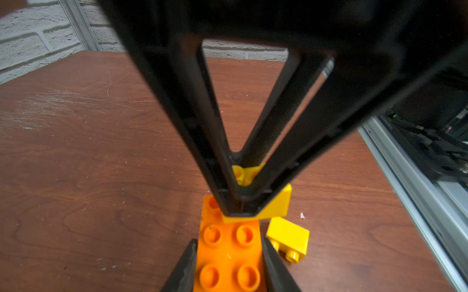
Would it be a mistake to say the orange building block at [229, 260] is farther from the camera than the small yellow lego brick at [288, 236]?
yes
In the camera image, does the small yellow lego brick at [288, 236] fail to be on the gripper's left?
yes
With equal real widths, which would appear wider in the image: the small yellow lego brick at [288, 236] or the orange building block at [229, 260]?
the orange building block
